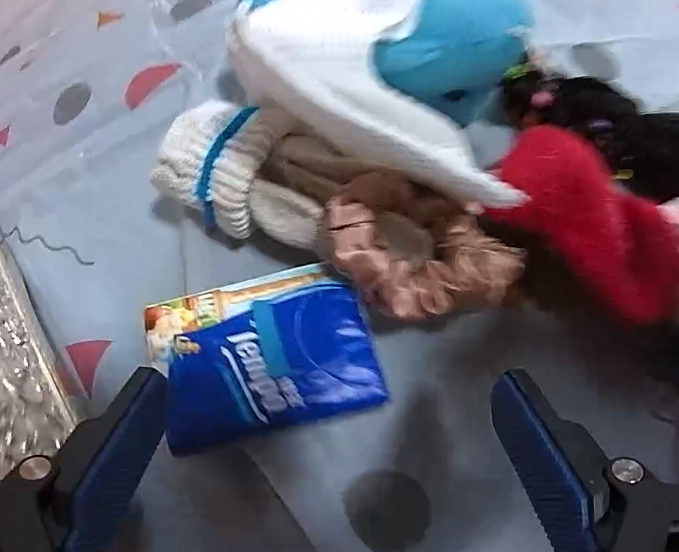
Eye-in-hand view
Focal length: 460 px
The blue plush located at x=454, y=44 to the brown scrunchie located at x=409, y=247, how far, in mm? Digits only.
75
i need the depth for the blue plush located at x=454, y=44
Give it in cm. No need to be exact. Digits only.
15
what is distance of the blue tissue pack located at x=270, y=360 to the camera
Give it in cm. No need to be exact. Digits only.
14
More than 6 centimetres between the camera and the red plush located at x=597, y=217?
Yes.
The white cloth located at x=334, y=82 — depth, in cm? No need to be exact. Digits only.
14
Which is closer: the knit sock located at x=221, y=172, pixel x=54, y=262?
knit sock located at x=221, y=172
